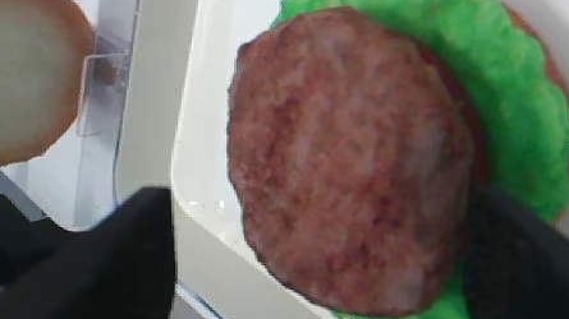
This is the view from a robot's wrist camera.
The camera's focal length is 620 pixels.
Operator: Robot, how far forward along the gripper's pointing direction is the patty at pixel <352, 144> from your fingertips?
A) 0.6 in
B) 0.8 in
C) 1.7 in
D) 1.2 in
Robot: C
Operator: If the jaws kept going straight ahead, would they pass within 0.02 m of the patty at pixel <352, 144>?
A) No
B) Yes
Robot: B
